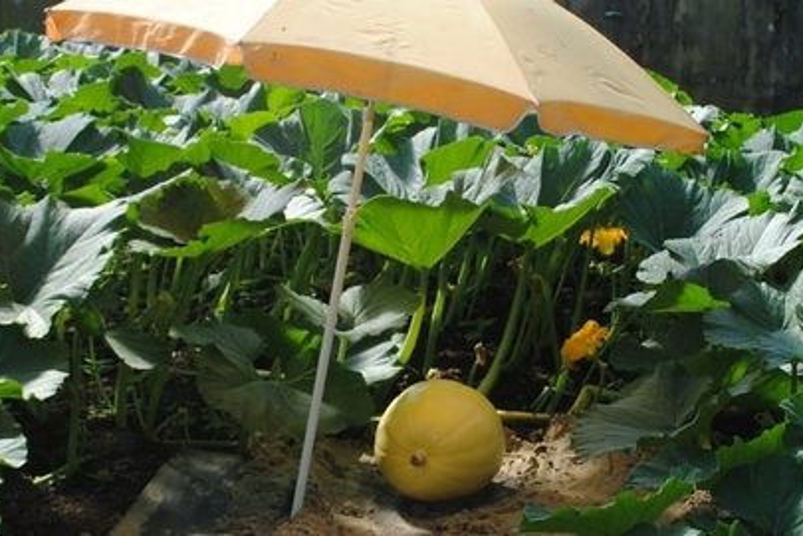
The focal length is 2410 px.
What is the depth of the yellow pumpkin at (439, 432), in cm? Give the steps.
Edge pixels: (373, 440), (507, 440)
Actual size ≈ 19.5 cm
Apparent size = 507 − 373 = 134 px
Depth = focal length × actual size ÷ apparent size = 2410 × 19.5 ÷ 134 = 350.7 cm
